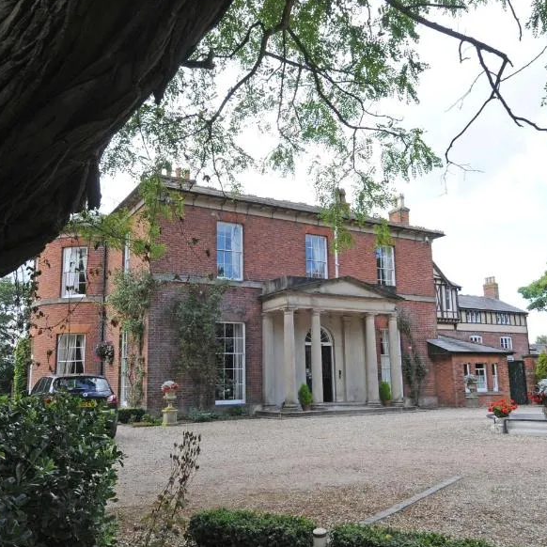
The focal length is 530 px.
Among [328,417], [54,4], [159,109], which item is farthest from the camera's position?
[328,417]

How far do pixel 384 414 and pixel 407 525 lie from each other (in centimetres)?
1447

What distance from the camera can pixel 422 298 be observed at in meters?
23.8

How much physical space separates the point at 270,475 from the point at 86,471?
4699mm

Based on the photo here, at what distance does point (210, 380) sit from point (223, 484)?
10593mm

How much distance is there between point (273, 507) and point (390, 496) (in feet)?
4.70

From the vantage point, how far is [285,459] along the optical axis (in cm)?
915

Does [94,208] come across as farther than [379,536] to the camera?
No

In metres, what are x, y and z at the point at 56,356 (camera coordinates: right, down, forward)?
(-8.38, 3.22, 20.54)

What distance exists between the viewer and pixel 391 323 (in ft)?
68.0

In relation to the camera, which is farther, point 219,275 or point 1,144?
point 219,275

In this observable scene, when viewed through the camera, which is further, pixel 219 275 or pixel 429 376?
pixel 429 376

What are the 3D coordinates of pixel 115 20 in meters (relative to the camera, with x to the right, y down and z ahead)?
(-0.54, -0.86, 1.81)

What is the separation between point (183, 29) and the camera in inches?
81.6

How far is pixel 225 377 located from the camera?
18060 mm

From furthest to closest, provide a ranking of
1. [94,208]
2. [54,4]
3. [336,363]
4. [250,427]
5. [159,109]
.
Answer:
[336,363]
[250,427]
[159,109]
[94,208]
[54,4]

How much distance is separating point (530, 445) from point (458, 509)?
5.91m

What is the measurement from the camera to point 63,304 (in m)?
20.9

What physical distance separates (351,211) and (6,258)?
616 cm

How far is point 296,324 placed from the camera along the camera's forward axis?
798 inches

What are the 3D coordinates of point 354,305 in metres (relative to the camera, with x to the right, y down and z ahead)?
(3.03, 1.21, 19.83)

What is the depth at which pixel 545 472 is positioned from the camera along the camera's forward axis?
299 inches

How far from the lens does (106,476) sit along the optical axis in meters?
3.54
